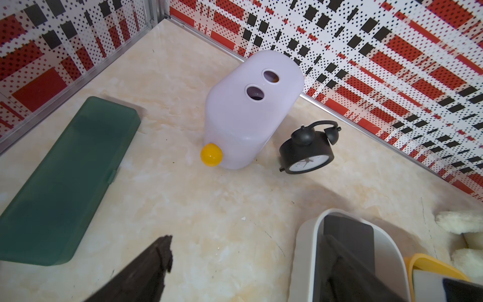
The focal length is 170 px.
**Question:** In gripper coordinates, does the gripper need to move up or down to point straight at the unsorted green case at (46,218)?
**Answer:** In the gripper's own frame, pointing straight at the unsorted green case at (46,218) requires the gripper to move down.

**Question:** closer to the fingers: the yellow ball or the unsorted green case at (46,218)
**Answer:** Of the yellow ball and the unsorted green case, the manipulator's fingertips sit nearer to the yellow ball.

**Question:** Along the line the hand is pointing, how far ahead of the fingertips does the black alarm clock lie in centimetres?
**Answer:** Along the gripper's pointing direction, the black alarm clock lies ahead of the fingertips by 17.6 cm.

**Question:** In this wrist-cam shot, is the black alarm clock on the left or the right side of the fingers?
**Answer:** The lateral correction needed for the black alarm clock is to the right.

